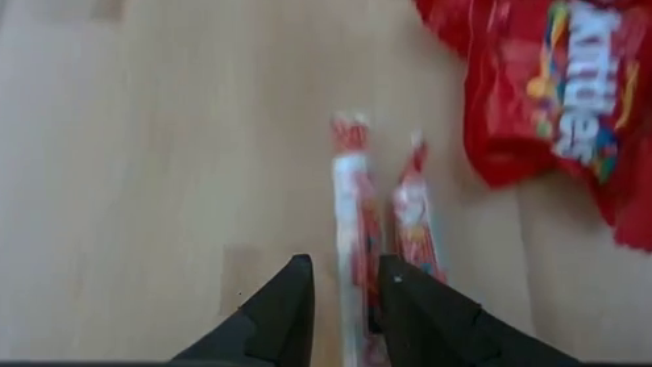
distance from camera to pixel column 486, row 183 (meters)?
0.132m
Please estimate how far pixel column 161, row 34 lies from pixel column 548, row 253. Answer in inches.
5.6in
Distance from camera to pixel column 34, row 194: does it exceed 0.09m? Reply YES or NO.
YES
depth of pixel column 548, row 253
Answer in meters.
0.126m
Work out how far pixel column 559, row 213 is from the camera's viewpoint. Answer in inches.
5.1in
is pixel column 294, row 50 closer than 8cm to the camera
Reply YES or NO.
NO
